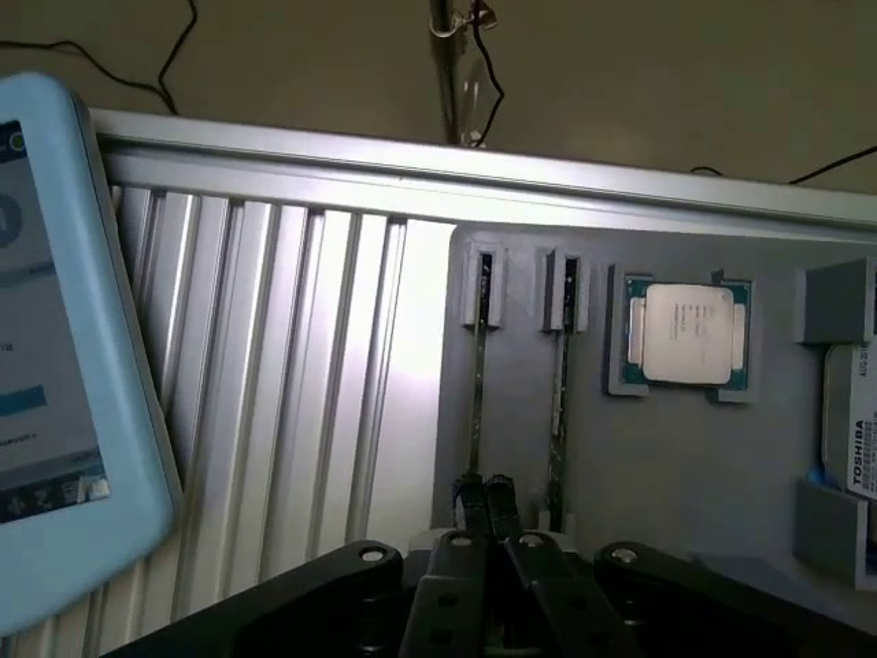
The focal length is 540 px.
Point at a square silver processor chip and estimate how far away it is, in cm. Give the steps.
Location: (687, 325)
Edges: (683, 284), (683, 383)
Apparent span = 383 - 284 = 99 px
Physical span ≈ 4.2 cm
Distance from the camera = focal length × physical span / apparent span = 540 × 4.2 / 99 = 22.9 cm
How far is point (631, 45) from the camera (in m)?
1.11
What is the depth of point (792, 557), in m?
0.23
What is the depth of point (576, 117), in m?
1.10
